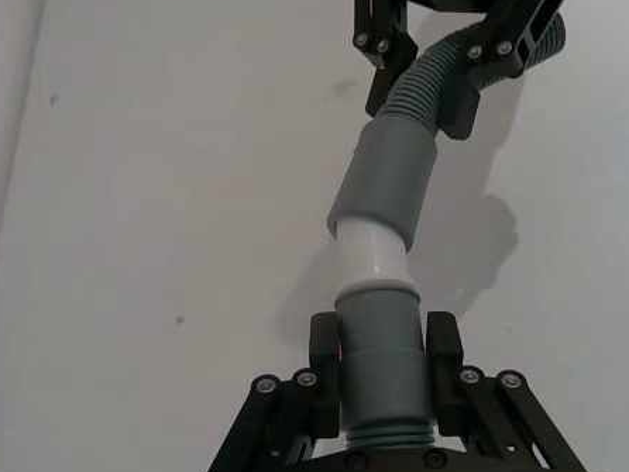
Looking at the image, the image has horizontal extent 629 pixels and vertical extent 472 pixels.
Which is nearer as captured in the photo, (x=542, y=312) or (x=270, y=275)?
(x=542, y=312)

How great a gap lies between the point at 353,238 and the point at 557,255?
14.6 centimetres

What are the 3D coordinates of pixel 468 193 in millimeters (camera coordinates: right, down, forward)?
(85, -23, 300)

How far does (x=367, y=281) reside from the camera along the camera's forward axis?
16.3 centimetres

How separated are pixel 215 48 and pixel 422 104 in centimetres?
30.5

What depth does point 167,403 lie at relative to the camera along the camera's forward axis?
31.5cm

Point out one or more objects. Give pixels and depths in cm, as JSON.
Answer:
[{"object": "collar", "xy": [381, 350], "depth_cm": 15.6}, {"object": "cuff", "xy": [387, 182], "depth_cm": 17.4}]

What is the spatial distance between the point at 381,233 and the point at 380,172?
2.0 cm

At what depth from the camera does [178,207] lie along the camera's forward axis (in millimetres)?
383

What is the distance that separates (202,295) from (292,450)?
21.3 centimetres

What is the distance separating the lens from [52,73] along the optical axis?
1.673ft

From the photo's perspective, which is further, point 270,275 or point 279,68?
point 279,68

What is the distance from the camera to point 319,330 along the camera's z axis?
163 mm

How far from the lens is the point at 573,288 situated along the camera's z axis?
0.258 metres

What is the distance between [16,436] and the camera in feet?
1.124

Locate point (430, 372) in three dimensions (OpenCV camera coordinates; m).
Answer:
(0.033, 0.039, 0.154)

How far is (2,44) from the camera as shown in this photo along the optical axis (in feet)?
1.787
